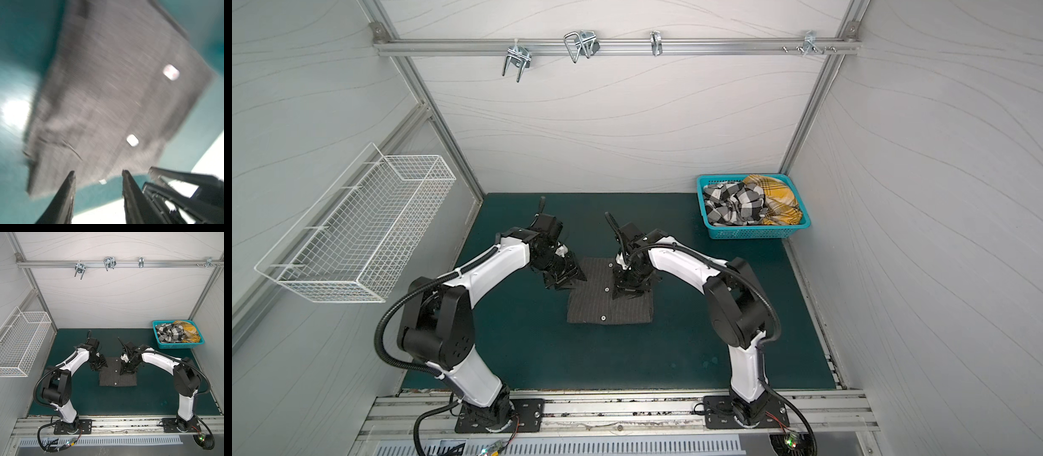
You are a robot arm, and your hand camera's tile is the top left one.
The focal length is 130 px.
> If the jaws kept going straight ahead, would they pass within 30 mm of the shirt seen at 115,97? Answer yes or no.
No
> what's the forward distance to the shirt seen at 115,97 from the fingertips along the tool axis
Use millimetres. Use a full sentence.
Moving straight along its axis, the tool tip reaches the level of the shirt seen at 115,97 after 76 mm.
